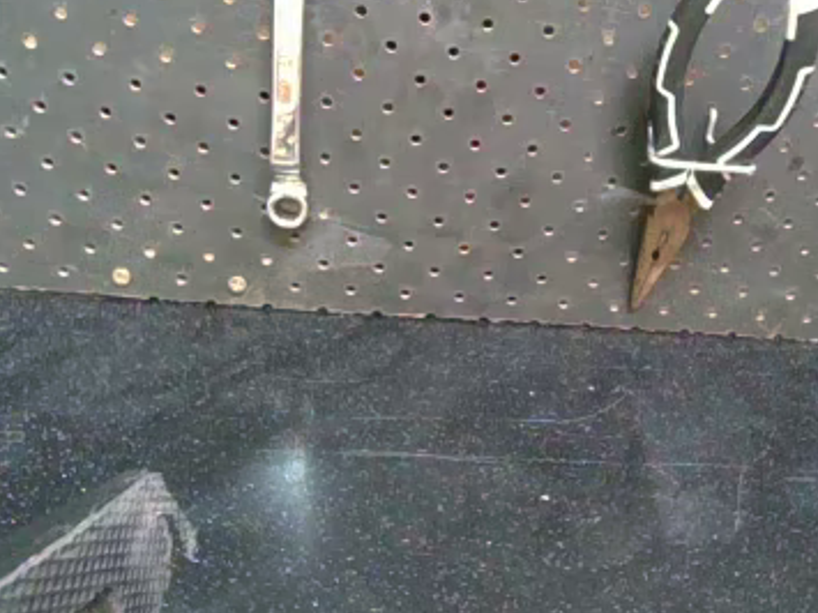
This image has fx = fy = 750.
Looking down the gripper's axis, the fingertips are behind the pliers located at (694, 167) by 21.8cm.
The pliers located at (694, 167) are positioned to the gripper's right.
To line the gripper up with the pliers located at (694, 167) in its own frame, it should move 6.0cm to the right and 3.6cm down.
